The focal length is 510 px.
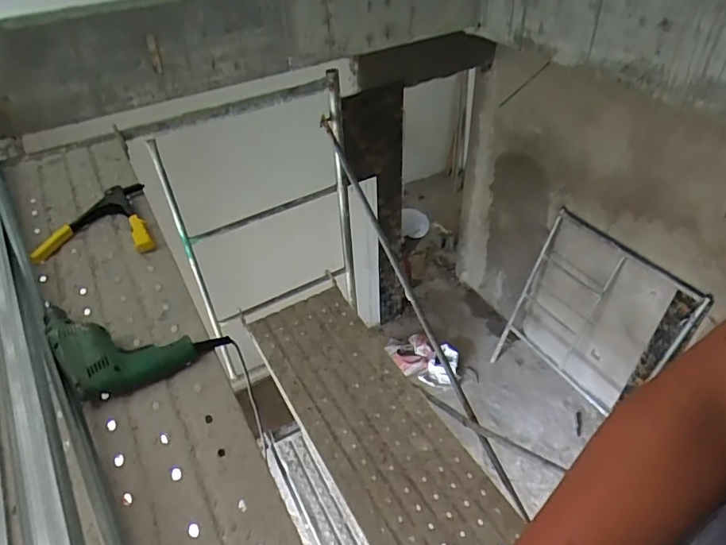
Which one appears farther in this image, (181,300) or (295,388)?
(295,388)

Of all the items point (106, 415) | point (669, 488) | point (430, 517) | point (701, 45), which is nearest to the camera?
point (669, 488)

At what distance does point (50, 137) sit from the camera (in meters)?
1.680

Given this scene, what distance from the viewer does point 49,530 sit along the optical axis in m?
0.597

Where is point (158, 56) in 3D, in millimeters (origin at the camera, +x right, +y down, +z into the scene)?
(-670, -707, 1665)

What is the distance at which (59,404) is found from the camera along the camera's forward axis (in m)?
0.701

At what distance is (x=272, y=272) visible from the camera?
188.8 cm

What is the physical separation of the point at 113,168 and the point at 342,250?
34.78 inches

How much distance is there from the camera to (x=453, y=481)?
1442mm

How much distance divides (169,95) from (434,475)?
4.875 feet

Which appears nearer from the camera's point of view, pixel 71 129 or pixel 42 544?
pixel 42 544

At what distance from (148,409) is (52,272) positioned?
1.233 ft

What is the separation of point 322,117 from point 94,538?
4.131 ft

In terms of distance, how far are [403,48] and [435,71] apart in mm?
568

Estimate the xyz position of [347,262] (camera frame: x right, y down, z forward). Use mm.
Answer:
(-60, -38, 1968)

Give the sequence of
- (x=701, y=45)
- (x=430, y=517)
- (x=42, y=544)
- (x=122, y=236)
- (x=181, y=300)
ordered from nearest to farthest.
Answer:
(x=42, y=544) → (x=181, y=300) → (x=122, y=236) → (x=430, y=517) → (x=701, y=45)

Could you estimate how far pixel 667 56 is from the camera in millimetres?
1746

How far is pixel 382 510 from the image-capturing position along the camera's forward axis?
139.7cm

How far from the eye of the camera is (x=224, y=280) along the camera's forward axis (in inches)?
71.51

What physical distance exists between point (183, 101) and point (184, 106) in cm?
2.1

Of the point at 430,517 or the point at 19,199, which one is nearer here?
the point at 19,199

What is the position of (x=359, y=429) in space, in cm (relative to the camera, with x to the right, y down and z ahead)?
(-1.1, 48.7, 157.9)

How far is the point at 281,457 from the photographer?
232.0 centimetres
